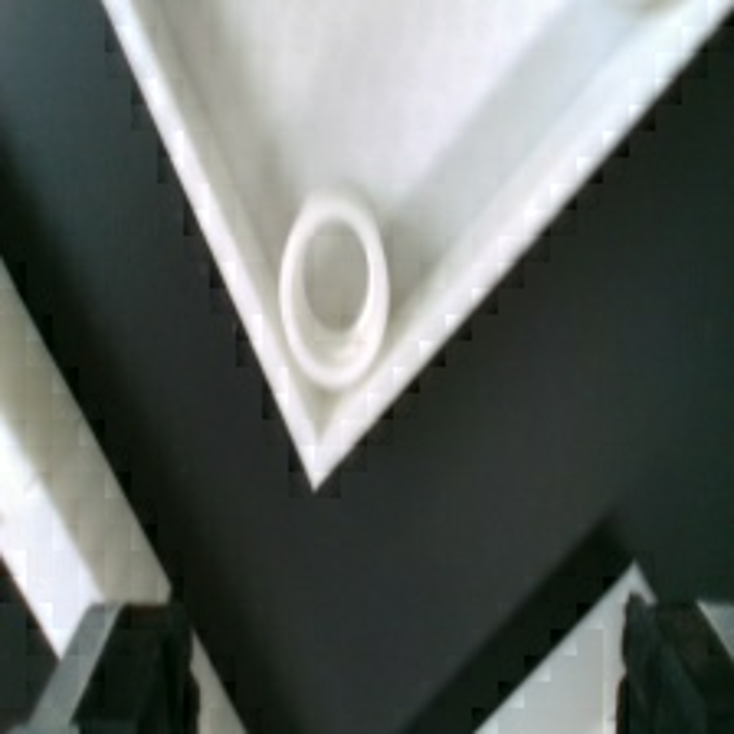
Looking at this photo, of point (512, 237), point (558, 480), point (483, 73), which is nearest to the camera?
point (512, 237)

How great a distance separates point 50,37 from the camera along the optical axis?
0.165m

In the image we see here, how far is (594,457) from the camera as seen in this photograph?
194 mm

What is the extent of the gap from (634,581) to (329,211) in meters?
0.143

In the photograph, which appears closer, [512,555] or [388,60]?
[388,60]

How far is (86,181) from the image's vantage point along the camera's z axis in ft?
0.568

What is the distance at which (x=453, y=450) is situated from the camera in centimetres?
19.2

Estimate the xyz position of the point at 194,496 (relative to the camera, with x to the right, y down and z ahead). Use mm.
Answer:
(-66, 28, 192)

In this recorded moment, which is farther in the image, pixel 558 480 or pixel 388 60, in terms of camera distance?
pixel 558 480

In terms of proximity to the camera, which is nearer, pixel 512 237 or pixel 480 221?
pixel 512 237

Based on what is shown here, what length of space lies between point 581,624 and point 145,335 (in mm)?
174

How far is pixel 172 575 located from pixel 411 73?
0.136m

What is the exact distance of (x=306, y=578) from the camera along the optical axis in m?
0.198

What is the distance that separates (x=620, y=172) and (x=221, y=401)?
14.7 centimetres

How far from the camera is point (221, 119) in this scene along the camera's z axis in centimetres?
17.1

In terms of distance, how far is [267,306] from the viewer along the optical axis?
0.158m

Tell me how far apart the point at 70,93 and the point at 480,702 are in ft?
0.634

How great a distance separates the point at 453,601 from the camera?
0.201m

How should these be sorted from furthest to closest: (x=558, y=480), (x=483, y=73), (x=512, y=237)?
(x=558, y=480), (x=483, y=73), (x=512, y=237)

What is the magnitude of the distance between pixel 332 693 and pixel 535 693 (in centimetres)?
7.9

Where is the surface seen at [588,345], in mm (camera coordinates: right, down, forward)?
(78, -3, 188)

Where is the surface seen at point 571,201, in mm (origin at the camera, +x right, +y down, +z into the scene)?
(69, -31, 179)

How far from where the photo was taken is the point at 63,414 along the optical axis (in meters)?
0.178
